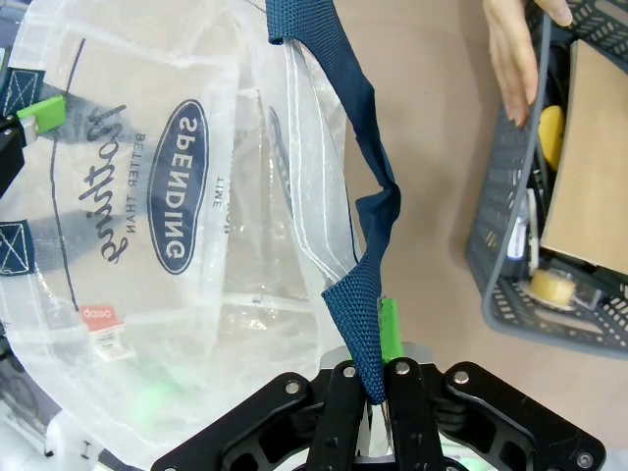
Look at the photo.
[request] Depth reading at pixel (x=404, y=129), in centimeters? Number only.
[reply] 34
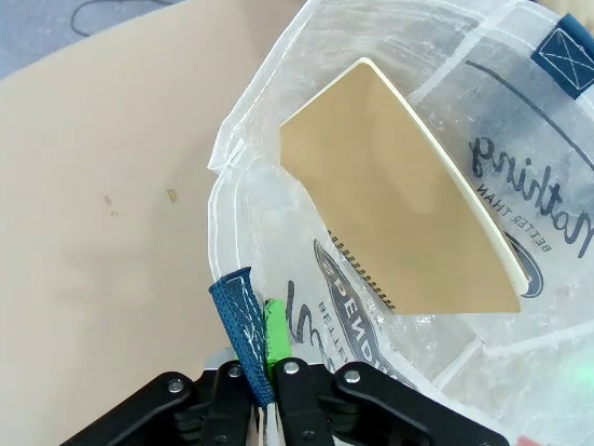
[request] Depth reading at pixel (x=67, y=171), in centimeters? Number only.
[reply] 31
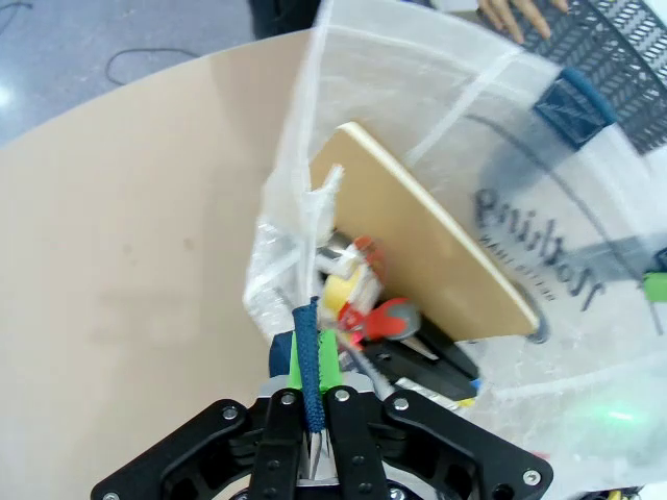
[request] Depth reading at the yellowish pack seen at (x=341, y=294), in centimeters? Number only.
[reply] 20
